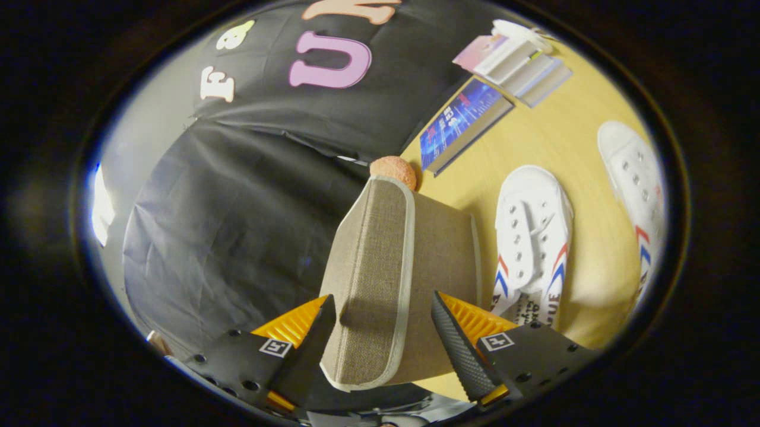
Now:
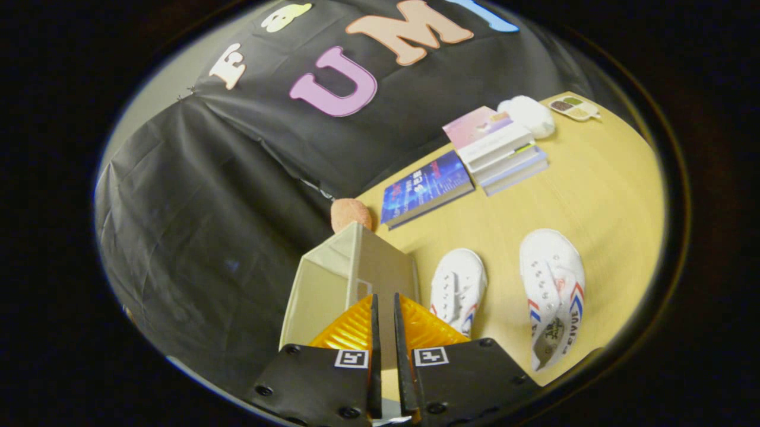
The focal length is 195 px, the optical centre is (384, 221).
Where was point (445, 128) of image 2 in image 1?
[455, 61]
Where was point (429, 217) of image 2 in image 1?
[476, 150]
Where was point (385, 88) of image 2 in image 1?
[377, 47]
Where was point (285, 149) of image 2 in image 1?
[311, 133]
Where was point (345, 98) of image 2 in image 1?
[345, 68]
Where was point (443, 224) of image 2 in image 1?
[493, 152]
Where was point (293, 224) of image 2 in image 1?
[338, 199]
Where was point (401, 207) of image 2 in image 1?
[439, 146]
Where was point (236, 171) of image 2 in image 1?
[268, 167]
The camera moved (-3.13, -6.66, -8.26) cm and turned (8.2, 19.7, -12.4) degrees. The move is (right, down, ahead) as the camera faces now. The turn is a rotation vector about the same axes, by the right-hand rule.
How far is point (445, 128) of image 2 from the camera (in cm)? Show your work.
In image 1: (455, 61)
Lens distortion: too large to triangulate
Depth ~ 50.8 cm
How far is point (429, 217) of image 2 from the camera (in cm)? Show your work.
In image 1: (476, 150)
Lens distortion: too large to triangulate
Depth ~ 46.8 cm
